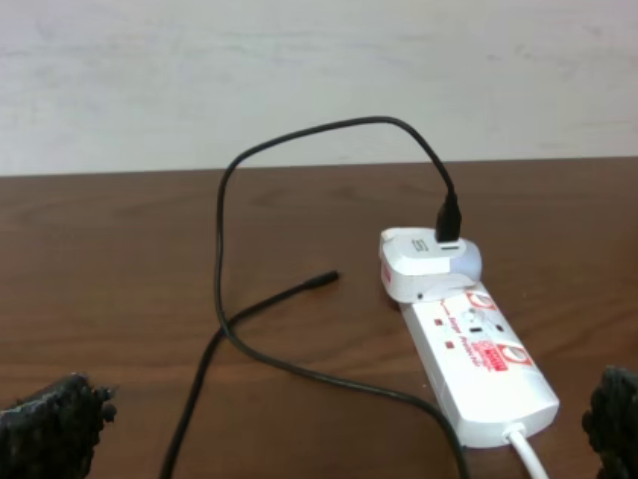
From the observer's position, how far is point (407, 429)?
0.915 ft

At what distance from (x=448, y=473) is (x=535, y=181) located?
0.40 metres

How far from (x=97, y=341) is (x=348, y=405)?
0.18 metres

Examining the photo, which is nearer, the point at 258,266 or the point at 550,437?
the point at 550,437

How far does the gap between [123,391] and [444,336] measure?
20.7 centimetres

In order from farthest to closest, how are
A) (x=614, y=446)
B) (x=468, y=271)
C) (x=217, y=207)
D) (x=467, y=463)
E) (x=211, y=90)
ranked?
(x=211, y=90) > (x=217, y=207) > (x=468, y=271) > (x=467, y=463) > (x=614, y=446)

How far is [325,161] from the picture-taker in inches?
23.58

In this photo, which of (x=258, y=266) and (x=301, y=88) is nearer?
(x=258, y=266)

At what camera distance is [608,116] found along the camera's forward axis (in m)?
0.60

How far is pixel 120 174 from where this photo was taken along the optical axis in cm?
59.0

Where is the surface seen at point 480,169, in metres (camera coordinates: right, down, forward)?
(0.196, -0.085, 0.590)

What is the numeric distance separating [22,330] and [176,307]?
110 millimetres

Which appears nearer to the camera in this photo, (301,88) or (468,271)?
(468,271)

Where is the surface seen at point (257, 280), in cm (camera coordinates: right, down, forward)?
(-5.0, 3.4, 40.9)

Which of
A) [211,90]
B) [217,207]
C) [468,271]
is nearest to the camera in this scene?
[468,271]

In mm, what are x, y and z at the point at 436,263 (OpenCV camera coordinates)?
(83, 17, 344)

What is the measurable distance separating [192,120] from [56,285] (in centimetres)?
23.6

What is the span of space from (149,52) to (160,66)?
1.6 centimetres

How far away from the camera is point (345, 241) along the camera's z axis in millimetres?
456

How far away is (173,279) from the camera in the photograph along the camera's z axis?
414mm

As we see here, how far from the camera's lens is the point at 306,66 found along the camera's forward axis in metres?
0.54

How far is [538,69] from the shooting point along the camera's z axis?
0.56 meters

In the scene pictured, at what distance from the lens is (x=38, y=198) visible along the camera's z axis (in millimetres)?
545
